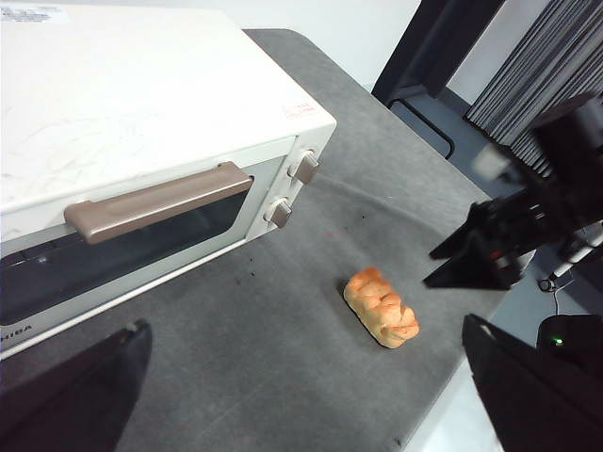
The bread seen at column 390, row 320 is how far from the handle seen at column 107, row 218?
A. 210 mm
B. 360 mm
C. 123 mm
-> B.
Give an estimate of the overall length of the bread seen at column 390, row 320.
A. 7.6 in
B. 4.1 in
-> B.
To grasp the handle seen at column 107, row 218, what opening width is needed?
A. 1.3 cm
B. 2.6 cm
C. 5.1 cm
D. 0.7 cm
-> B.
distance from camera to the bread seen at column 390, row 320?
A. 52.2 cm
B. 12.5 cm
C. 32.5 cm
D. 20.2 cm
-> A.
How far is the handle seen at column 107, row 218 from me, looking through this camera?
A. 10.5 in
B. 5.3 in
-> A.
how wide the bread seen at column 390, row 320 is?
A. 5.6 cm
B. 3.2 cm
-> A.
